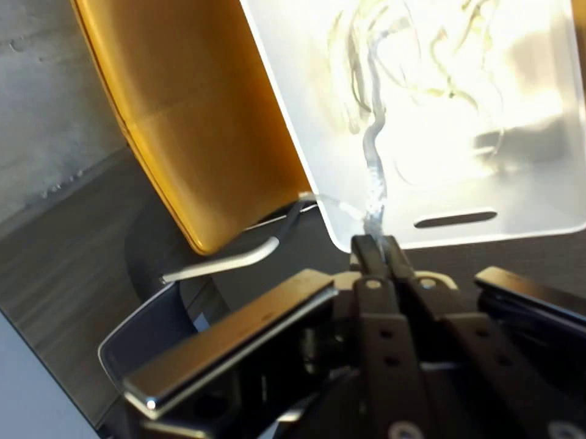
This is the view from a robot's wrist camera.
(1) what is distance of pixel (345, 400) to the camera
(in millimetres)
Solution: roughly 83 mm
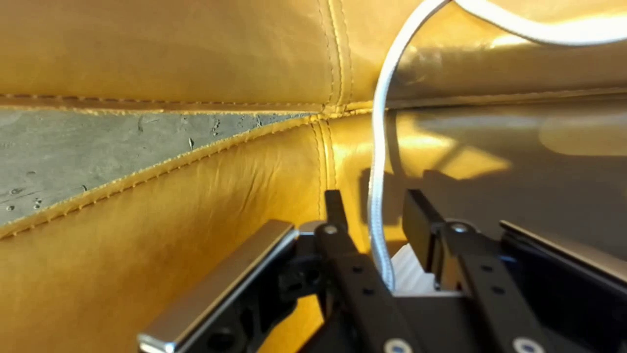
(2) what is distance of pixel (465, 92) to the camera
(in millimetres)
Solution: roughly 200 mm
